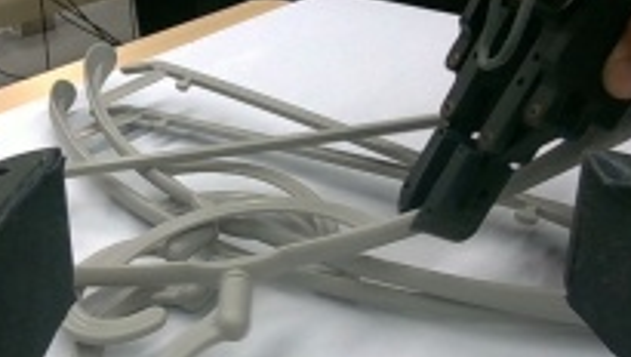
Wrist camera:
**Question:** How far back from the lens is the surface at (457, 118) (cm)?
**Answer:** 26.1 cm

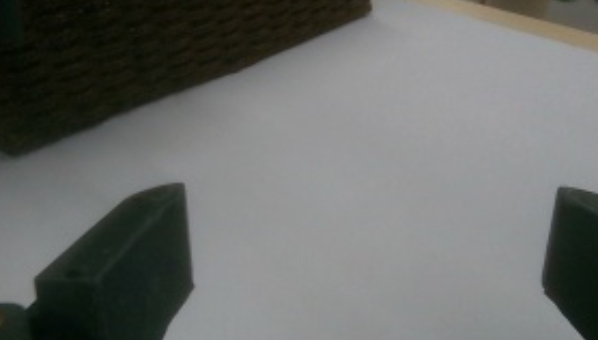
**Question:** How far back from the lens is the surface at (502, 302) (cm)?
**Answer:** 21.4 cm

